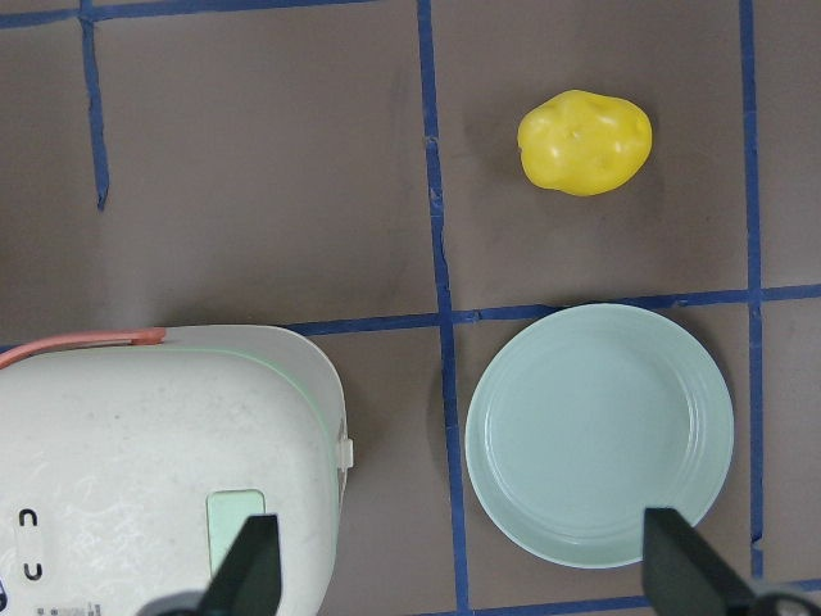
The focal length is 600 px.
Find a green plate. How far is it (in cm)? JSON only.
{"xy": [599, 417], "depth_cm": 45.5}
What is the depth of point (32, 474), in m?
0.267
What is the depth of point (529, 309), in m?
0.454
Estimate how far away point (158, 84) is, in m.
0.433
